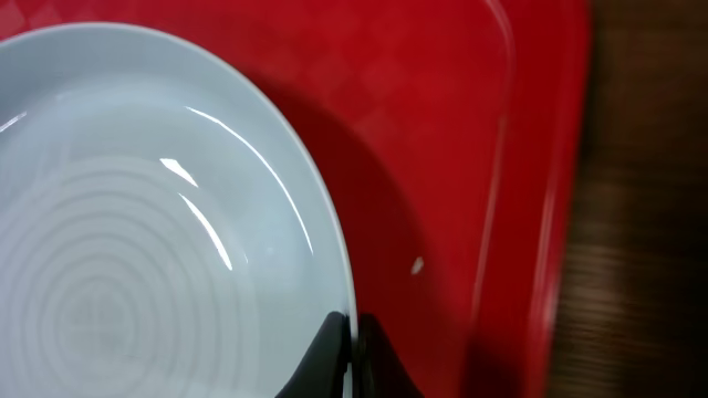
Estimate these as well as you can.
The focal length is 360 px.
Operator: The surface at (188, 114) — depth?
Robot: The depth is 118mm.
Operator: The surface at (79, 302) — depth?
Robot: The depth is 121mm.
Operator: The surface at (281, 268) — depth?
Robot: The depth is 110mm.
